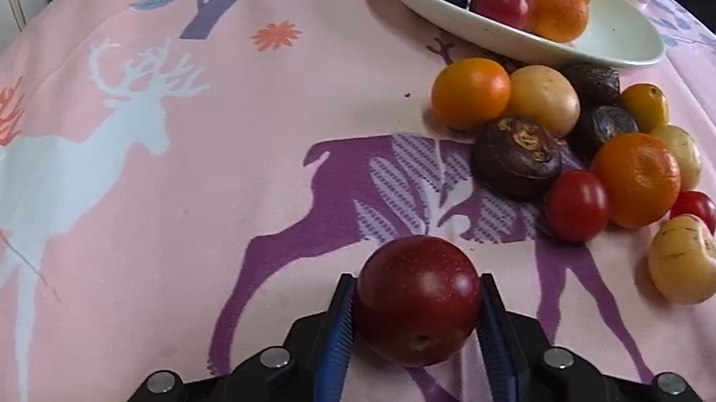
Q1. Does the dark fruit at (415,310) have a width larger than 8 cm?
A1. No.

Q2. For this image, determine the depth of the orange fruit at (634,166). Reply in plain English.
A2. 15.1 cm from the camera.

Q3. quick check: the white plate or the pink printed cloth closer to cam? Reply in plain English.
A3. The pink printed cloth is in front.

